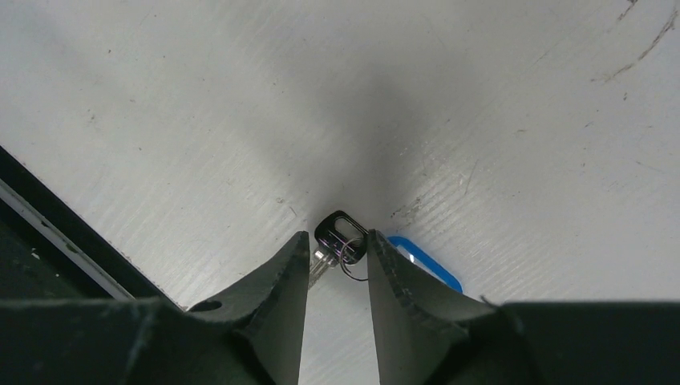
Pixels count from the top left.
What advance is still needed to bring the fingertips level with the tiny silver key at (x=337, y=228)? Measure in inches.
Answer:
around 0.3 in
